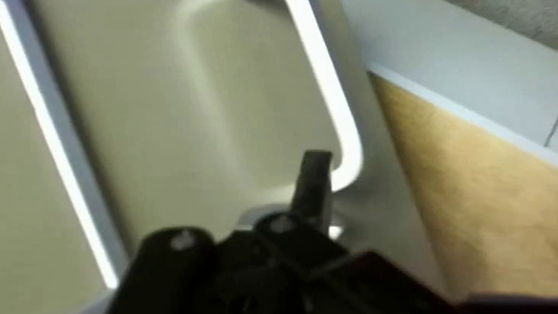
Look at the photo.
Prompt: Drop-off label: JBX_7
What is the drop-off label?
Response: The drop-off label is JBX_7.

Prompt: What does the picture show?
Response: A blurry close-up shows a black gripper in front of a beige-grey surface with bright shiny edges, with a light brown wood-like surface to the right.

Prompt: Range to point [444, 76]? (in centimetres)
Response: Around 52.9 cm.

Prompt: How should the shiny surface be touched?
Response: Gently, to avoid scratching it.

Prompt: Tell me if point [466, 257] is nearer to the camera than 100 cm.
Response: Yep.

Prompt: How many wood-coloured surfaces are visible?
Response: There is one wood-coloured surface.

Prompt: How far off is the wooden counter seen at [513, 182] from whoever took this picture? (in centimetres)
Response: Around 39.9 cm.

